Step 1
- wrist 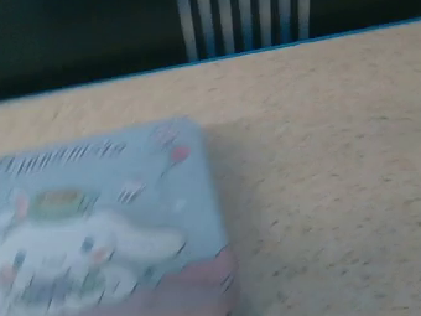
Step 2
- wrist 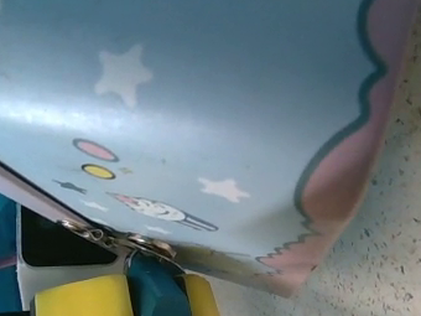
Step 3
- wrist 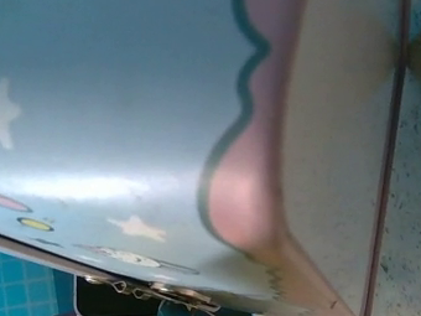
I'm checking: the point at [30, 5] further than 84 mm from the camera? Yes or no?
no

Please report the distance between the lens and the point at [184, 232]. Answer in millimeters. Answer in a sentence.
From where the picture was taken, the point at [184, 232] is about 65 mm away.

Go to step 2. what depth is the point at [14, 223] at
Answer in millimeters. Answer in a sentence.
The estimated depth of the point at [14, 223] from the camera is 773 mm.

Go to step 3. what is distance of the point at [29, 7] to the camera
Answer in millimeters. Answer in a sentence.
The estimated depth of the point at [29, 7] from the camera is 62 mm.

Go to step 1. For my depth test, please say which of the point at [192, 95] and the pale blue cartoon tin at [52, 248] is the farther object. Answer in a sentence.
Given the point at [192, 95] and the pale blue cartoon tin at [52, 248], the farther one from the lens is the point at [192, 95].

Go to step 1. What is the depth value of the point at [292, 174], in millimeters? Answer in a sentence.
The depth of the point at [292, 174] is 354 mm.

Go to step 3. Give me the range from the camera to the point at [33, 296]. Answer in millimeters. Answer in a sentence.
Relative to the camera, the point at [33, 296] sits at a depth of 742 mm.

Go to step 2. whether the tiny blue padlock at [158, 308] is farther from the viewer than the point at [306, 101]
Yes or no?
yes

